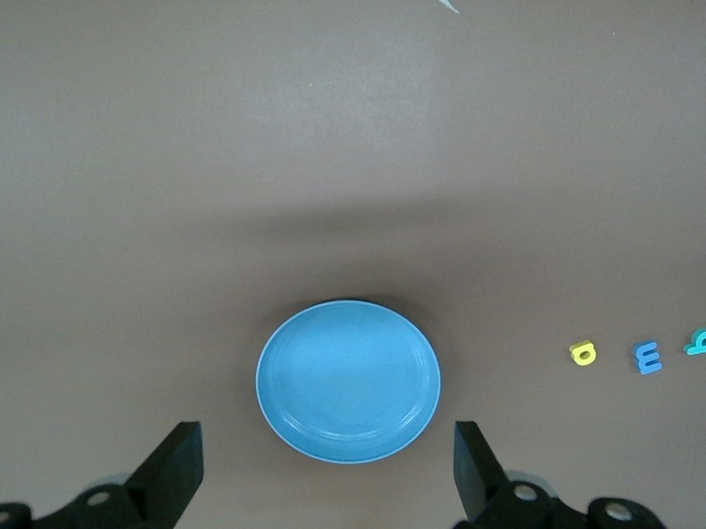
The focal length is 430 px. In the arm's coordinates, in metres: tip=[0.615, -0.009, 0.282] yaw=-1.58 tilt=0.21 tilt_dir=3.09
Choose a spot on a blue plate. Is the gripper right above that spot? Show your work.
Blue plate: at (349, 379)
Where the gripper would land: (348, 246)
Error right in the image ~ -0.002 m
Error up in the image ~ -0.151 m
Image right, in the arm's axes = (cos(yaw), sin(yaw)) = (cos(-1.58), sin(-1.58)) = (-0.009, -1.000)
Image up, in the arm's axes = (-sin(yaw), cos(yaw)) = (1.000, -0.009)
Move = error right * image right + error up * image up = -0.002 * (-0.009, -1.000) + (-0.151) * (1.000, -0.009) = (-0.151, 0.003) m
Goal = tip + move = (0.615, -0.009) + (-0.151, 0.003) = (0.464, -0.006) m
Length of the move = sqrt((-0.151)**2 + 0.003**2) = 0.151 m
Lined up (within 0.02 m)? 0.151 >= 0.02, so no
